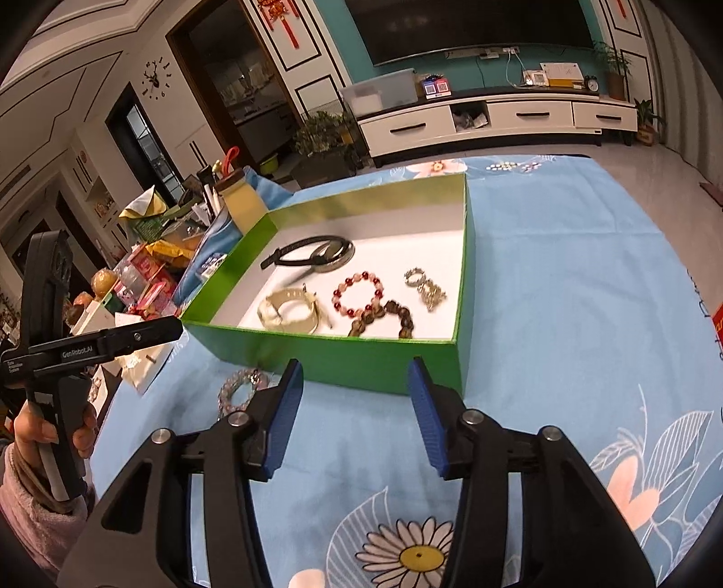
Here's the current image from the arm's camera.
(1) Depth comparison between pixel (403, 341) and pixel (590, 267): which is farther?
Solution: pixel (590, 267)
(2) Estimate the camera's range to pixel (161, 376). (in mm)
Solution: 317
(3) Relative to the camera, is pixel (250, 83) nearer than pixel (351, 100)?
Solution: no
(4) What's the straight distance from pixel (250, 83) over to pixel (403, 341), in mm?
Solution: 4436
(5) Nearer to camera: pixel (490, 129), or pixel (326, 247)?
Solution: pixel (326, 247)
(6) Say how far pixel (490, 129) is from pixel (351, 100). (in mm)
Solution: 901
